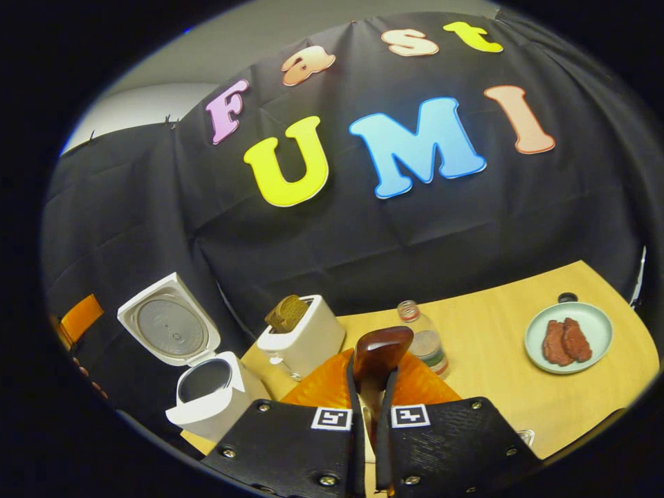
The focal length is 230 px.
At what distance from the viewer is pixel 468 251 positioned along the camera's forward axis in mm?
596

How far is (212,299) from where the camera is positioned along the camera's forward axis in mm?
918

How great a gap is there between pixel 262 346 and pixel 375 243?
1.578ft

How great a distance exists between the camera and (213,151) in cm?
78.9

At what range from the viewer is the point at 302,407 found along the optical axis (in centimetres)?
6.6

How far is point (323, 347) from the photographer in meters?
0.52

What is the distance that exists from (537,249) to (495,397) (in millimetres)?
544

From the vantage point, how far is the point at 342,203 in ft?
2.34

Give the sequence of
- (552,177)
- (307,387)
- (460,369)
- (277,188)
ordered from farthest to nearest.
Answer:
(277,188) > (552,177) > (460,369) > (307,387)

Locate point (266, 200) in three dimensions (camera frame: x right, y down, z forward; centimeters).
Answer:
(-25.0, -20.2, 80.3)

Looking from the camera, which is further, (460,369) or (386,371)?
(460,369)

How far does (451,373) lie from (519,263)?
46.9 cm

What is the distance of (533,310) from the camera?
1.144 feet

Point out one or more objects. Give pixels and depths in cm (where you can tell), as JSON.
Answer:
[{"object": "plastic bottle", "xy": [424, 339], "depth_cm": 30.6}, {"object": "wooden spoon", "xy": [377, 349], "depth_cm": 8.9}, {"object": "pale green plate", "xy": [600, 321]}, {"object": "white rice cooker", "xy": [207, 395]}, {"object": "white toaster", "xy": [303, 340], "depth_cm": 47.1}]

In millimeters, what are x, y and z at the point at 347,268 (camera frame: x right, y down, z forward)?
(53, 74, 771)

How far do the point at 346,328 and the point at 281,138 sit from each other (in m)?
0.78

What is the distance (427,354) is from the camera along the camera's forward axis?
1.005 ft

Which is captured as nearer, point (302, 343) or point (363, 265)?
point (302, 343)
